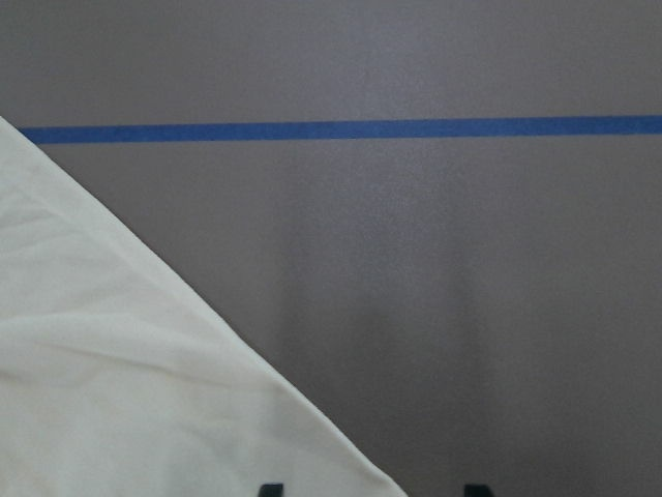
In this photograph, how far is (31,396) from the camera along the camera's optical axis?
7.50 inches

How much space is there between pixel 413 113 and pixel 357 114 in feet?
0.09

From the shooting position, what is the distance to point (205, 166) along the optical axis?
22.9 centimetres

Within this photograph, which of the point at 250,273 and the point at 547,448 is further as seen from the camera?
the point at 250,273

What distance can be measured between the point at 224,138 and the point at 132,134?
4.8cm

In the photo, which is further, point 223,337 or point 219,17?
point 219,17

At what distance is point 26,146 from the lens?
24.2 cm

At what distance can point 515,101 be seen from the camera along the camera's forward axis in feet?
0.74

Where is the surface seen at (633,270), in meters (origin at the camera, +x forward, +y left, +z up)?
(0.191, -0.121, -0.010)

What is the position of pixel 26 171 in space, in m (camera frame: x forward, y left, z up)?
(0.236, 0.151, 0.037)

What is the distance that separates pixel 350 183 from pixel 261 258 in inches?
2.07

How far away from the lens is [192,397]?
0.605ft

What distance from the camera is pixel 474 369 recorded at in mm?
182

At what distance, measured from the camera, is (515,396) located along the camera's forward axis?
0.18m

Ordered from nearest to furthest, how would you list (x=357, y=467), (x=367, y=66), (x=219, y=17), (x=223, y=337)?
1. (x=357, y=467)
2. (x=223, y=337)
3. (x=367, y=66)
4. (x=219, y=17)

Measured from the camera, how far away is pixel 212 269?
8.18 inches

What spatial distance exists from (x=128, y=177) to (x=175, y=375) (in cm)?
10.1

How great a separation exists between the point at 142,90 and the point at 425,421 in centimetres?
21.2

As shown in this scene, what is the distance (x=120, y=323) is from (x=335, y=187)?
0.11 m

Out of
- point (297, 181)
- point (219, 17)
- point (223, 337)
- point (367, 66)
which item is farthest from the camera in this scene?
point (219, 17)

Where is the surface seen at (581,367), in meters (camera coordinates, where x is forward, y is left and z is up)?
(0.179, -0.093, -0.045)

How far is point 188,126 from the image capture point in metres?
0.24

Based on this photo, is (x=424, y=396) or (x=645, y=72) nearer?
(x=424, y=396)
